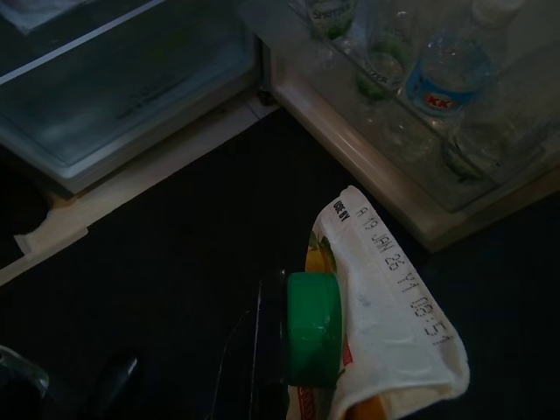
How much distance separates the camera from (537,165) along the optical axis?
31.9cm

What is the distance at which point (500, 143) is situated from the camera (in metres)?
0.317

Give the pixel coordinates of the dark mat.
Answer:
[174,262]

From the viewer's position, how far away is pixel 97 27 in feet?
1.724

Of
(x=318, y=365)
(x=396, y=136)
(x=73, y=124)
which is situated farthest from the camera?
(x=73, y=124)

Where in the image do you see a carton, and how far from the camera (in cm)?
(390, 307), 7.3 cm

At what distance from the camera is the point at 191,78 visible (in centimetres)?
72.8

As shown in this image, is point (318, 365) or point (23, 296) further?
point (23, 296)

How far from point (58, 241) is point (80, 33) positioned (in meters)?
0.420

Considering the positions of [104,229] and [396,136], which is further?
[104,229]

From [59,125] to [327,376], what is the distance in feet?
2.269

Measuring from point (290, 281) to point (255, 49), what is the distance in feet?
2.434

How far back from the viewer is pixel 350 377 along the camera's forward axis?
6.9 centimetres

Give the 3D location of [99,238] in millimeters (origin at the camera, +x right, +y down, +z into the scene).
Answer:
(-372, 66, 730)

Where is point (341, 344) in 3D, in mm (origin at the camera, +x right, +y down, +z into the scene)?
(13, 30, 76)

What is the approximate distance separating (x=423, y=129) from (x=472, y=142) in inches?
1.89

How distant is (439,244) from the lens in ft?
2.023

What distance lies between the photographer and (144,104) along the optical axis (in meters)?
0.696

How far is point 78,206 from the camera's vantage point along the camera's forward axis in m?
0.750

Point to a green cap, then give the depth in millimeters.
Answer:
(311,338), 77 millimeters
